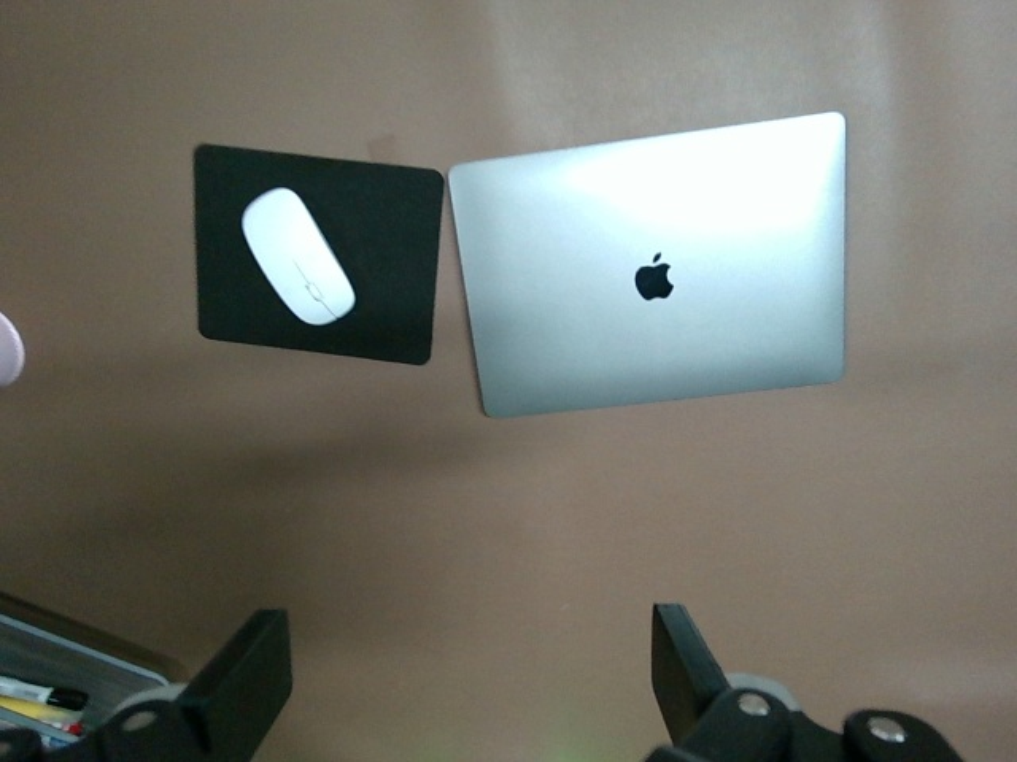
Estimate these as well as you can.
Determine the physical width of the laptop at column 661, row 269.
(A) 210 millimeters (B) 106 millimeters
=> A
